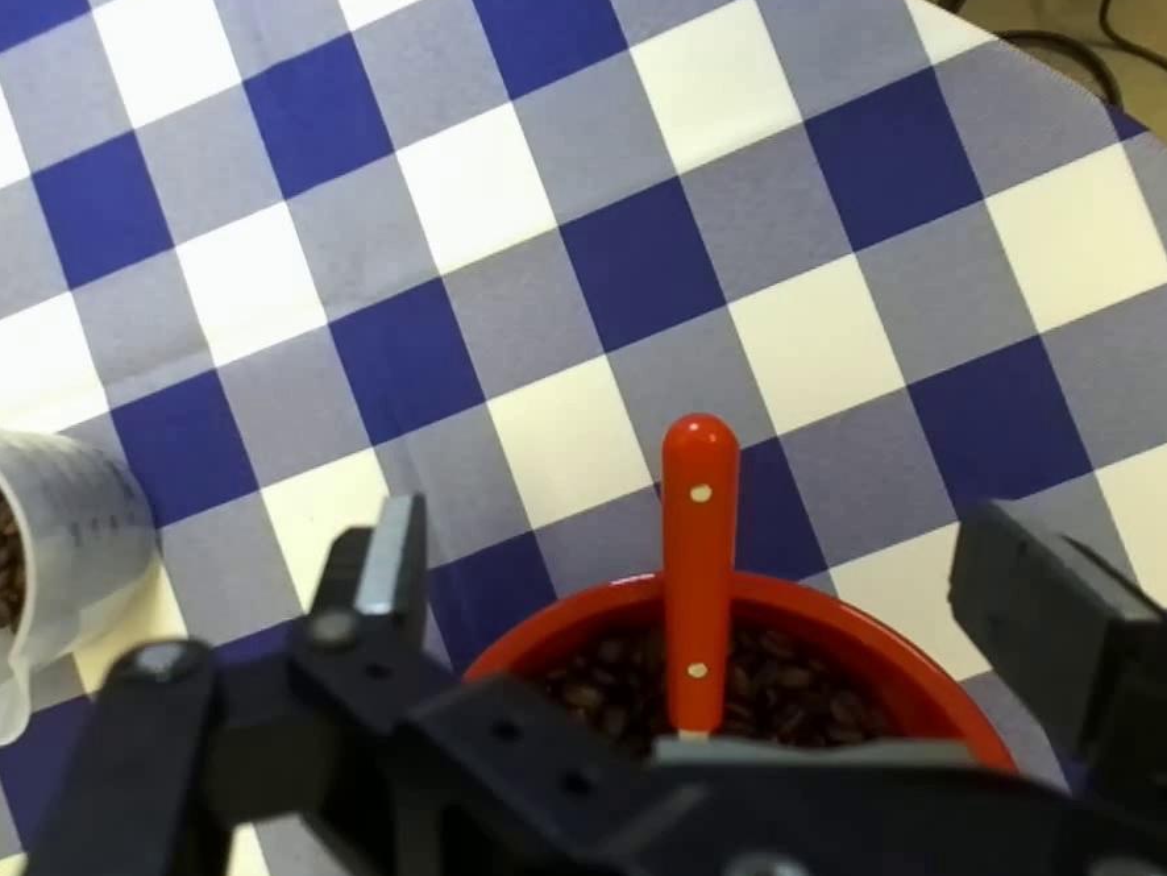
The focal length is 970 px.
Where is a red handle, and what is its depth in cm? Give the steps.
Position in the image: (698, 444)
Edge pixels: (664, 573), (732, 573)
Size in pixels = 732 - 664 = 68 px
Physical size ≈ 1.7 cm
Distance from the camera = focal length * physical size / size in pixels = 970 * 1.7 / 68 = 24.2 cm
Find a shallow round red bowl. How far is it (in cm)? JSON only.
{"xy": [933, 711], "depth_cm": 22.9}
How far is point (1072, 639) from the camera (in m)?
0.13
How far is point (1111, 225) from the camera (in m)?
0.29
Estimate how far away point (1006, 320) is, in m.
0.29
